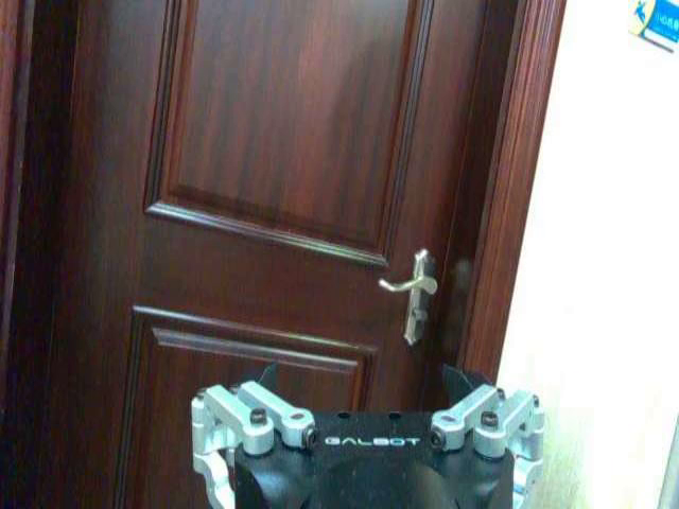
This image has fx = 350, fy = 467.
| pixel (387, 47) z-depth | 66.3 centimetres. |
| viewer distance to pixel (254, 153) | 63.6 centimetres. |
| distance camera to pixel (174, 200) | 61.6 centimetres. |
